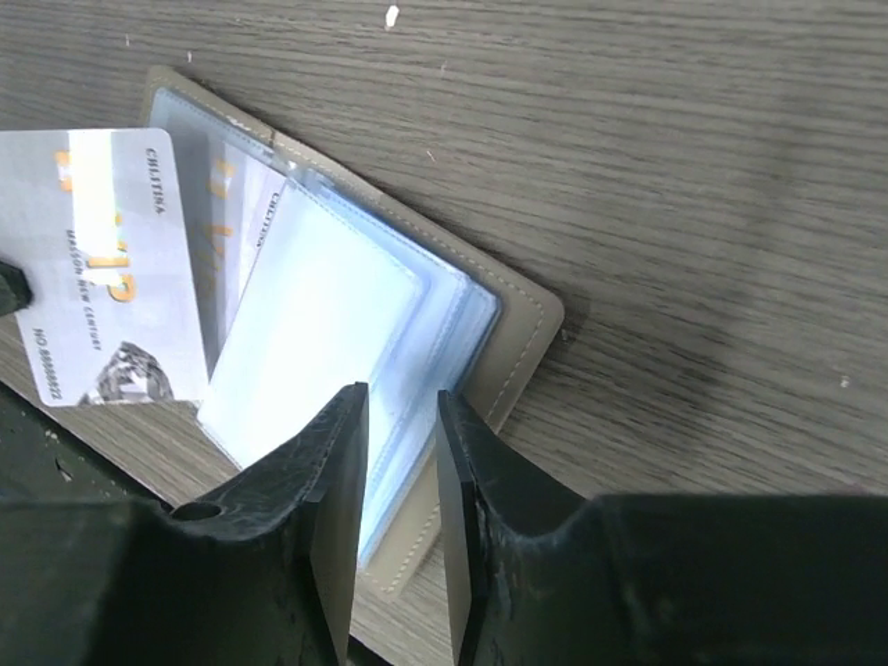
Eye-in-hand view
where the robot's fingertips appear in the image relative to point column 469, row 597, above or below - above
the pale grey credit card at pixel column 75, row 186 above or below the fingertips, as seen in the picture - above
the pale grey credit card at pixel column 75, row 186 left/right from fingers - left: 9.1 centimetres
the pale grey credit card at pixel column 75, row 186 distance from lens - 16.8 centimetres
